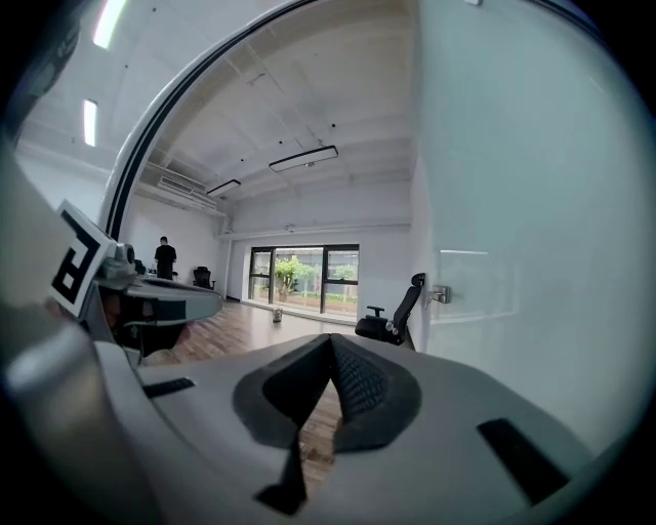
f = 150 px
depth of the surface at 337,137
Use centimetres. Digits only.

211

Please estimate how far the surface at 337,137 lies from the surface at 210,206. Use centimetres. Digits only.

412

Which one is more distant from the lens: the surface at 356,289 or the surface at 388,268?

surface at 356,289

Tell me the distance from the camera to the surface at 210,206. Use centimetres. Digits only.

387

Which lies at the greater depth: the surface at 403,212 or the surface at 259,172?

surface at 259,172

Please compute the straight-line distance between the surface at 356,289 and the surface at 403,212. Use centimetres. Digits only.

189

